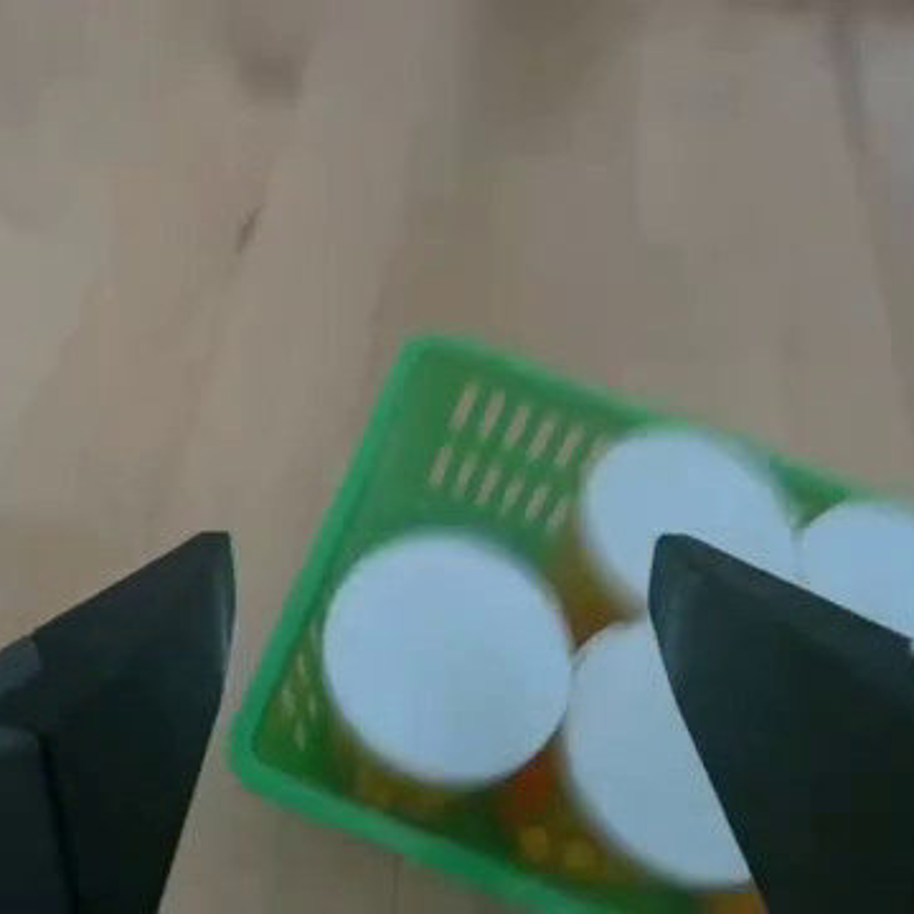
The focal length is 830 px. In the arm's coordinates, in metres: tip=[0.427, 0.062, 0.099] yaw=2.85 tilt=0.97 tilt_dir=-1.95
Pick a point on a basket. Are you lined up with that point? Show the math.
Basket: at (415, 435)
Going straight down, the gripper lands at: (390, 691)
Gap right in the image: about 0.012 m
Gap up in the image: about 0.072 m
Image right, in the arm's axes = (cos(yaw), sin(yaw)) = (cos(2.85), sin(2.85)) = (-0.958, 0.287)
Image up, in the arm's axes = (-sin(yaw), cos(yaw)) = (-0.287, -0.958)
Move = gap right * image right + gap up * image up = 0.012 * (-0.958, 0.287) + 0.072 * (-0.287, -0.958) = (-0.032, -0.066) m
Goal = tip + move = (0.427, 0.062) + (-0.032, -0.066) = (0.395, -0.004) m
Length of the move = sqrt((-0.032)^2 + (-0.066)^2) = 0.073 m
Lined up (within 0.02 m)? 0.073 >= 0.02, so no
